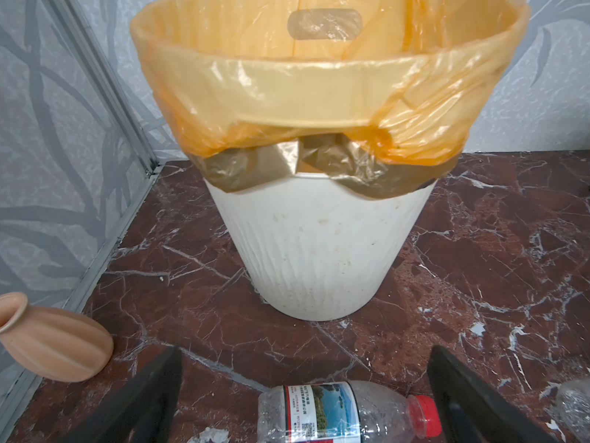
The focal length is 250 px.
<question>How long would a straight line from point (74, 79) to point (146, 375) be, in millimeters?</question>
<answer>569mm.</answer>
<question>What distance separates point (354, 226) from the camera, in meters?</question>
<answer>0.180m.</answer>
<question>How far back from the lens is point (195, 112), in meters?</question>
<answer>0.125m.</answer>
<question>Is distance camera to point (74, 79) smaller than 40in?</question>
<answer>Yes.</answer>
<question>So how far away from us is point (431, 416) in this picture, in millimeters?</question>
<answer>235mm.</answer>
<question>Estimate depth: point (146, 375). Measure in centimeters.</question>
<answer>8.0cm.</answer>
